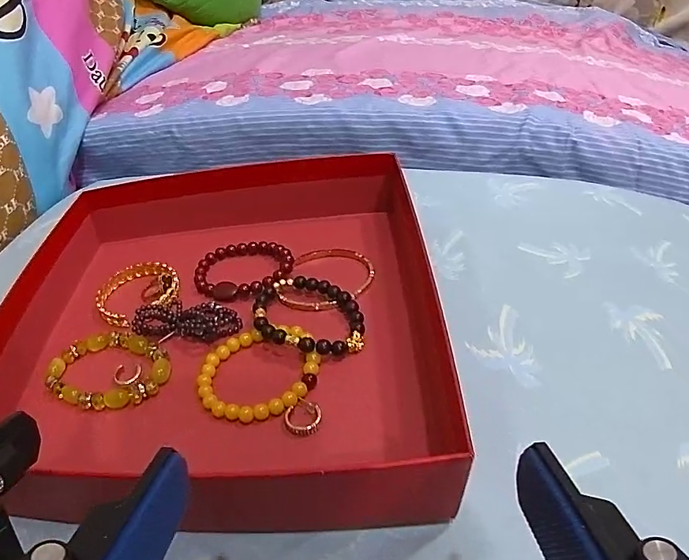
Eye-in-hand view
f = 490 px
Between the point at (192, 82) and the point at (320, 423), what's closest to the camera?
The point at (320, 423) is closer.
Between the point at (360, 258) and the point at (33, 416), what's closest to the camera?
The point at (33, 416) is closer.
Between the point at (192, 467) and the point at (197, 188), what's closest to the camera?
The point at (192, 467) is closer.
